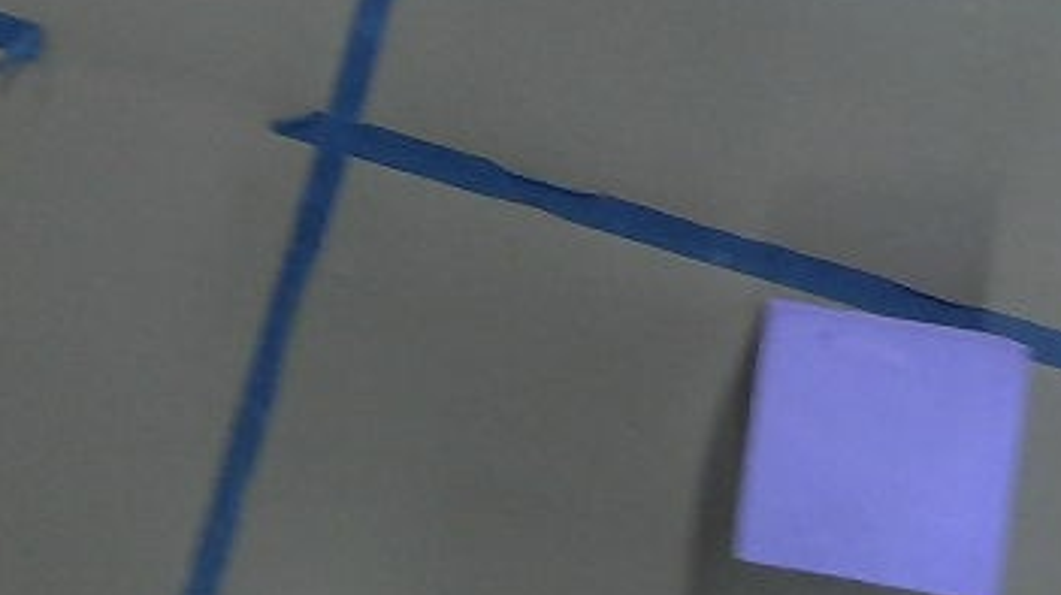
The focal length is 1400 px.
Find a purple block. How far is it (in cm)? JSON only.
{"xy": [887, 421], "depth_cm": 32.4}
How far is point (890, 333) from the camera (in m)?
0.325
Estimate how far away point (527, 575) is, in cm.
38.7
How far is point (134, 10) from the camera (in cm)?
39.5
